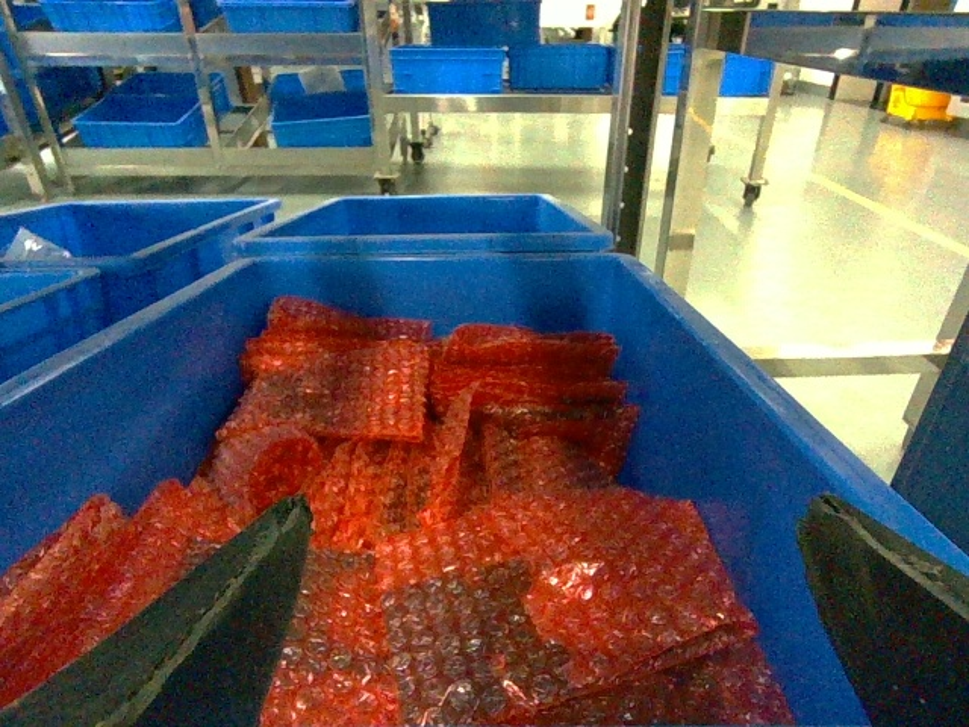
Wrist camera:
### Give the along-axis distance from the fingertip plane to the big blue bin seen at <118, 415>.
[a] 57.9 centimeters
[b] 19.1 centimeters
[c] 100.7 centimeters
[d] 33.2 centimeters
[b]

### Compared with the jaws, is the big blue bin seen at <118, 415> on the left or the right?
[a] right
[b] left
[b]

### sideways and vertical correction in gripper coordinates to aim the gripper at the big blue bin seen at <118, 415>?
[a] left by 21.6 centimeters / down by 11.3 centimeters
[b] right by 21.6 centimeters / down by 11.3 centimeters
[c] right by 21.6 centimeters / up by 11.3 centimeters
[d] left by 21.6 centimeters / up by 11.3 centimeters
[a]

